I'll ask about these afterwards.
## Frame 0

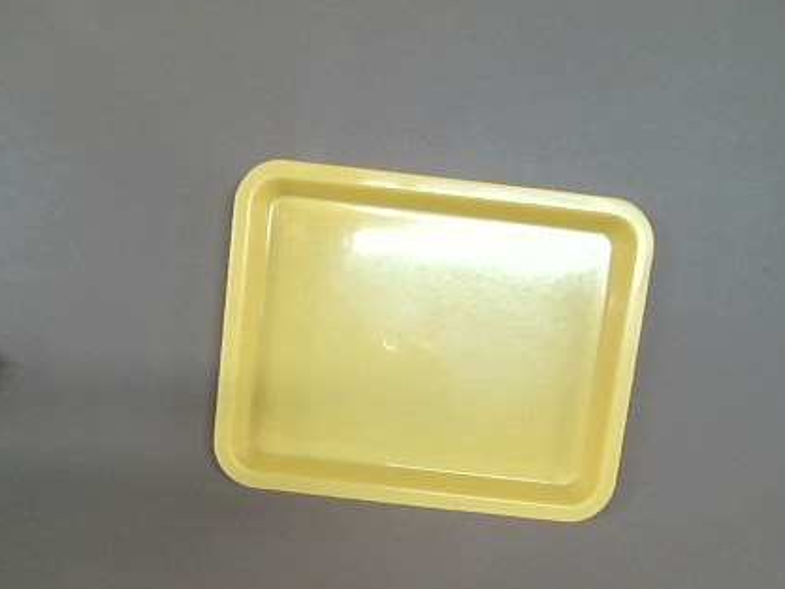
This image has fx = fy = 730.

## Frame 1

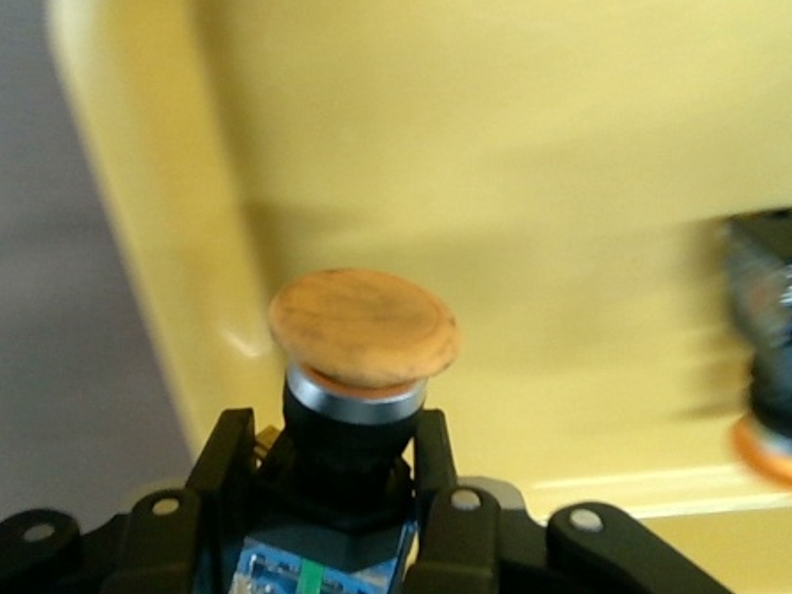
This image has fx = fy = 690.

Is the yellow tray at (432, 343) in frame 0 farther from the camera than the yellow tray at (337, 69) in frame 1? yep
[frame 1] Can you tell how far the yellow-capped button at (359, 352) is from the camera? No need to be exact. 126 millimeters
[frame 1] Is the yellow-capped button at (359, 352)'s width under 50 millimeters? yep
